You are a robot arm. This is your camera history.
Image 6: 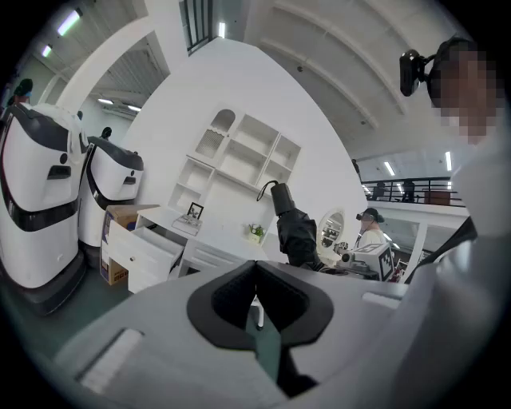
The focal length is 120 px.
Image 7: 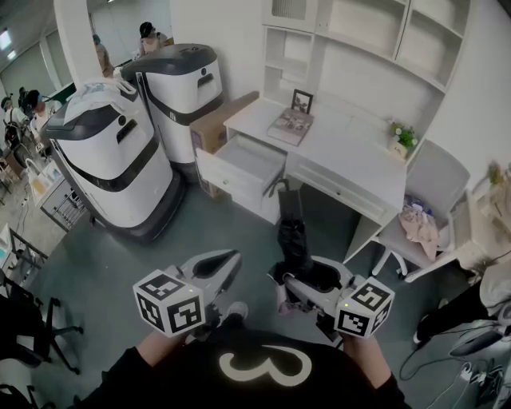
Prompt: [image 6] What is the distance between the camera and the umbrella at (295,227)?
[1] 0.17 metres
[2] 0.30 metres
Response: 1

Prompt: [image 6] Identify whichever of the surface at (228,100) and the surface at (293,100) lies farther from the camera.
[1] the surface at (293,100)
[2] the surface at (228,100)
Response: 1

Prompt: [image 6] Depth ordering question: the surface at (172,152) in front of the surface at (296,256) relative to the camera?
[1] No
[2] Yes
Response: 1

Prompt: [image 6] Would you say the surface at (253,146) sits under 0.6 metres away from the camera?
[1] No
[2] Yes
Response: 1

